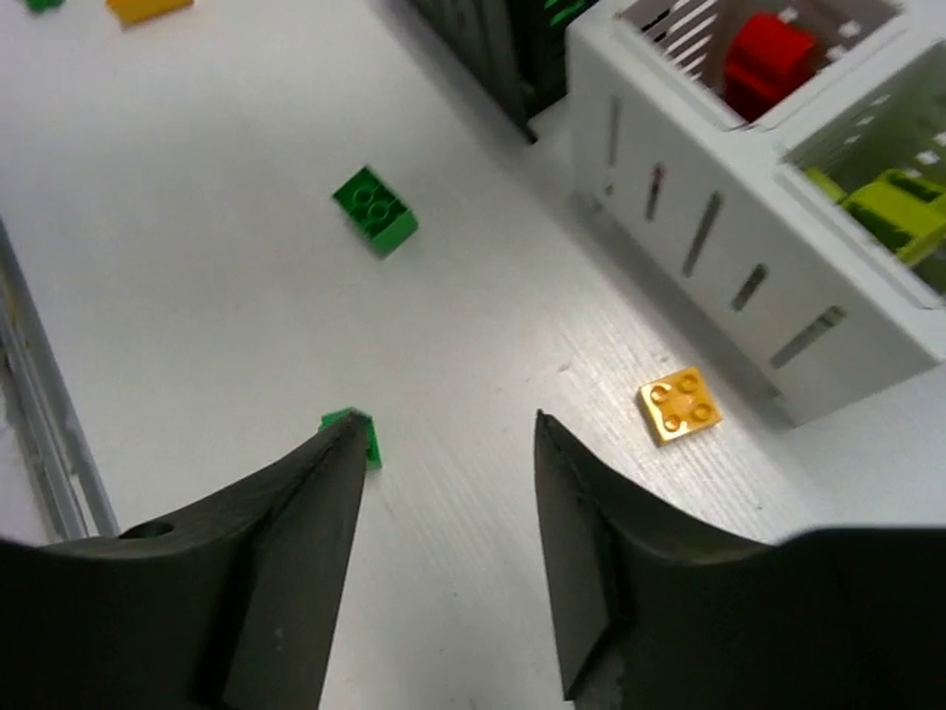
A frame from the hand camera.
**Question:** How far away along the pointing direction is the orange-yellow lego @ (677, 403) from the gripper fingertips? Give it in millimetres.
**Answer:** 92 mm

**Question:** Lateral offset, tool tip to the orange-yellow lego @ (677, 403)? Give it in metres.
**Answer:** 0.111 m to the right

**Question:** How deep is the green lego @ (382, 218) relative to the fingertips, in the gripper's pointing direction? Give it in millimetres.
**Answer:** 225 mm

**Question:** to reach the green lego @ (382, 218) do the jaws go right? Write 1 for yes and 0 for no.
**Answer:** 0

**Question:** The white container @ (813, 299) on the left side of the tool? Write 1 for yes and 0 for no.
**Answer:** 0

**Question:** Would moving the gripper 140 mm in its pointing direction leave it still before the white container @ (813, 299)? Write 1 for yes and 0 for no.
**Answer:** 0

